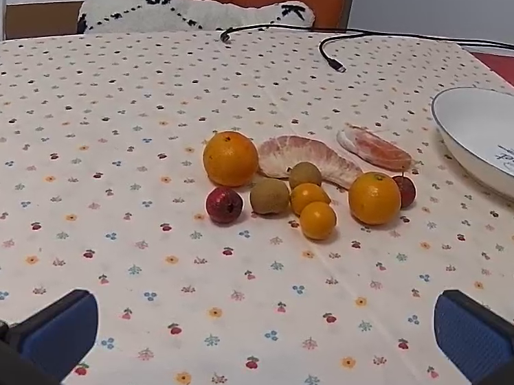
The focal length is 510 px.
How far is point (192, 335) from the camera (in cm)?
26.7
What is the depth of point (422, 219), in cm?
38.2
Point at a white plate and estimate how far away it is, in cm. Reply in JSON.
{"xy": [512, 144], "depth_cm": 50.4}
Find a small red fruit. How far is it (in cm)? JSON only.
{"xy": [225, 202], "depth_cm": 34.0}
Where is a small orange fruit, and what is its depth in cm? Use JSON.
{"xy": [229, 156], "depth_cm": 36.9}
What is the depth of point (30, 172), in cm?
36.4
